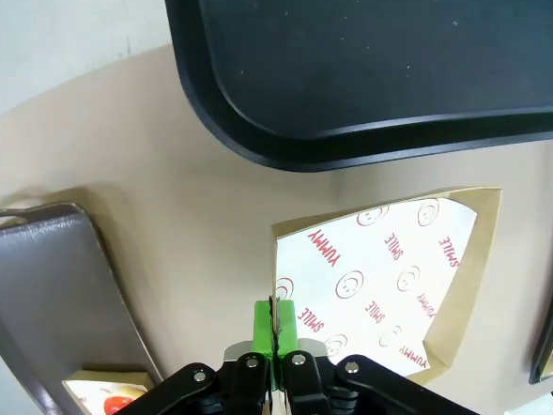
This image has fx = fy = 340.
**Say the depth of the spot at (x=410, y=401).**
roughly 0.077 metres

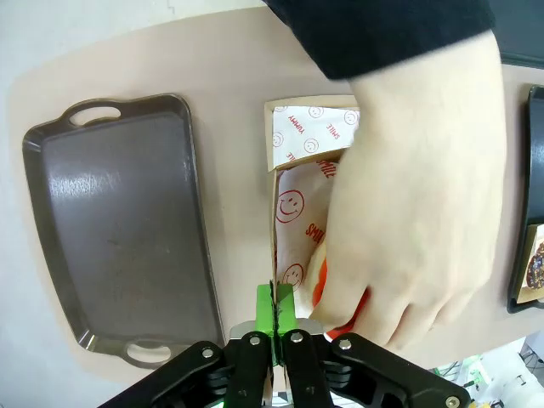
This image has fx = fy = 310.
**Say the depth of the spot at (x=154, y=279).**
roughly 0.420 metres

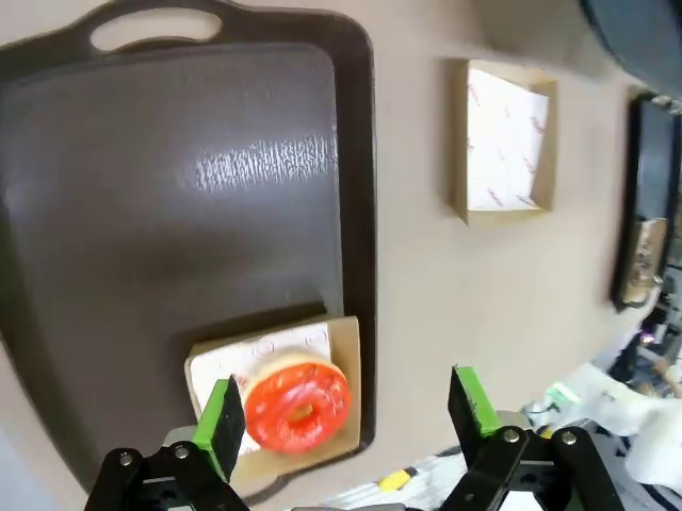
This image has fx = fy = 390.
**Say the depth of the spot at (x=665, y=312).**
roughly 1.683 metres

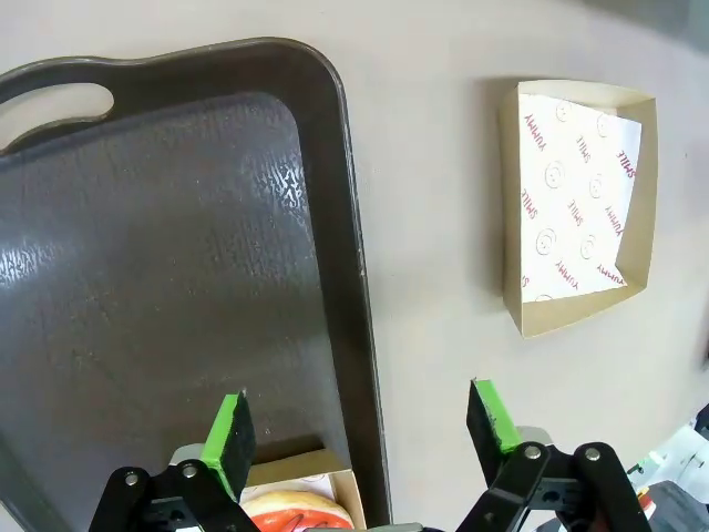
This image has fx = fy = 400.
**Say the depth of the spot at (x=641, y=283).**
roughly 0.247 metres

